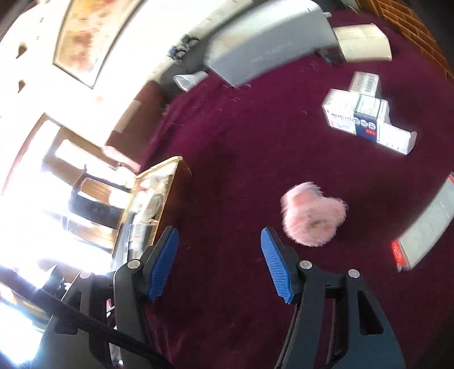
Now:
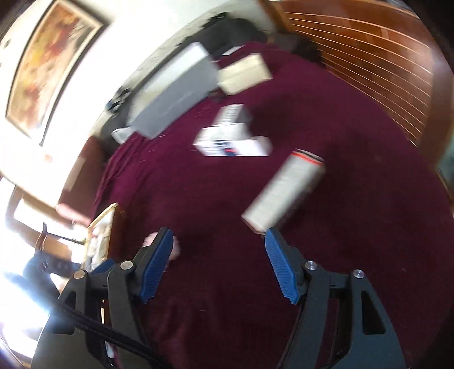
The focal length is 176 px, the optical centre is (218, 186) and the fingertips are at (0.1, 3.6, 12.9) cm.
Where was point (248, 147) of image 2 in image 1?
[392, 136]
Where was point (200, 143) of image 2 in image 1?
[331, 107]
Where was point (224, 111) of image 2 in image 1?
[357, 75]
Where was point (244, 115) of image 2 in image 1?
[379, 90]
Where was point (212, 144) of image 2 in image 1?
[348, 115]
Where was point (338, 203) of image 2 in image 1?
out of view
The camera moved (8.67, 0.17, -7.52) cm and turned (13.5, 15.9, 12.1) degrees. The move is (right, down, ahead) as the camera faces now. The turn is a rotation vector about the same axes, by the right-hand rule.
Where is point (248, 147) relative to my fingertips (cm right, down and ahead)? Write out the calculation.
Match in image 1: (392, 136)
Lens distortion: too large to triangulate
Depth by eye: about 22.9 cm
Right of the camera: about 4.0 cm
Down from the camera: about -5.2 cm
From the fingertips = (right, down, depth) - fingertips = (4.0, -5.2, 22.9) - (0.1, 3.6, 12.9) = (3.9, -8.8, 10.0) cm
Between the fingers? no
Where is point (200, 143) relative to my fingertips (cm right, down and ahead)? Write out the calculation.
Match in image 1: (331, 107)
Lens distortion: too large to triangulate
Depth by eye: about 27.5 cm
Right of the camera: about -2.9 cm
Down from the camera: about -6.9 cm
From the fingertips = (right, down, depth) - fingertips = (-2.9, -6.9, 27.5) - (0.1, 3.6, 12.9) = (-3.0, -10.5, 14.6) cm
Between the fingers? no
